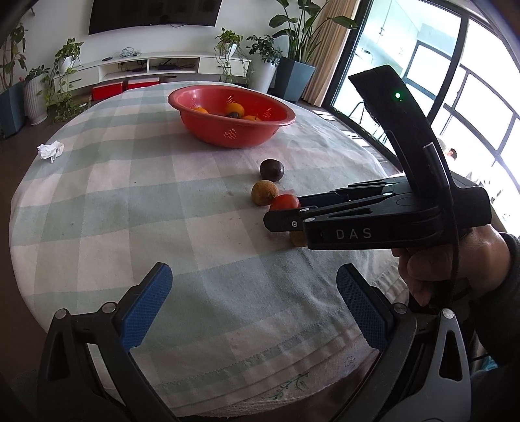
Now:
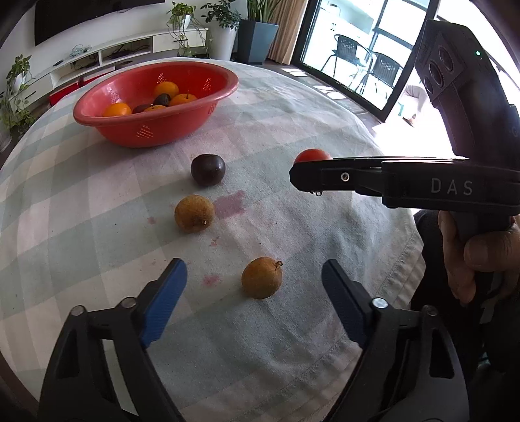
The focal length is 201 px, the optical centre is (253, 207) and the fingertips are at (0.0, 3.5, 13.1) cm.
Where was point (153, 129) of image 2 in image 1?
[237, 133]
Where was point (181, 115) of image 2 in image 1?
[256, 128]
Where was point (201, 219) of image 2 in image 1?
[272, 195]
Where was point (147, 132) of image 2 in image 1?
[232, 135]
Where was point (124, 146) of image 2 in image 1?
[206, 142]
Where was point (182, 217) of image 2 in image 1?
[260, 190]
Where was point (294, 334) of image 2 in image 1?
[327, 281]
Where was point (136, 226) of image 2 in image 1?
[217, 194]
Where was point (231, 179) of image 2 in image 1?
[286, 181]
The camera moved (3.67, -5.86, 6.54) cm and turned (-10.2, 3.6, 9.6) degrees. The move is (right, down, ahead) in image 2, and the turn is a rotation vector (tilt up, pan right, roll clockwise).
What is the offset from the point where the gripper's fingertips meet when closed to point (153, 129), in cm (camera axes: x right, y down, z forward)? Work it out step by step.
In image 1: (237, 133)
Lens distortion: too large to triangulate
Depth ~ 15.3 cm
Right of the camera ~ -8.9 cm
Down from the camera ~ -7.0 cm
From the fingertips = (right, down, depth) - fingertips = (-8.9, -7.0, 15.3) - (0.0, 3.5, 13.1) = (-8.9, -10.5, 2.2) cm
Would closing now pinch that exact spot? no
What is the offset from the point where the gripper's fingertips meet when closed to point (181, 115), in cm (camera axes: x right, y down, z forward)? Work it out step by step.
In image 1: (256, 128)
Lens distortion: too large to triangulate
Depth ~ 15.1 cm
Right of the camera ~ -6.2 cm
Down from the camera ~ -7.9 cm
From the fingertips = (right, down, depth) - fingertips = (-6.2, -7.9, 15.1) - (0.0, 3.5, 13.1) = (-6.2, -11.4, 2.0) cm
Would closing now pinch that exact spot? no
